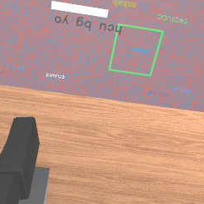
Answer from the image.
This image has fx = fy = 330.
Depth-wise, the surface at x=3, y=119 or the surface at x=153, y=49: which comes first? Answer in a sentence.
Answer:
In the comparison between the surface at x=3, y=119 and the surface at x=153, y=49, the closer to the camera is the surface at x=153, y=49.
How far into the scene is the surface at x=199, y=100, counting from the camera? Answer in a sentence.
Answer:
The surface at x=199, y=100 appears at a camera distance of 48.9 centimeters.
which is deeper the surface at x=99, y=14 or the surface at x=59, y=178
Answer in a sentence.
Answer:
As for the surface at x=99, y=14 and the surface at x=59, y=178, the farther away is the surface at x=59, y=178.
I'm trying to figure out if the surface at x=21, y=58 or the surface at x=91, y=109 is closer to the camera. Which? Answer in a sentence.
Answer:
Looking at the surface at x=21, y=58 and the surface at x=91, y=109, the camera sits closer to the surface at x=21, y=58.
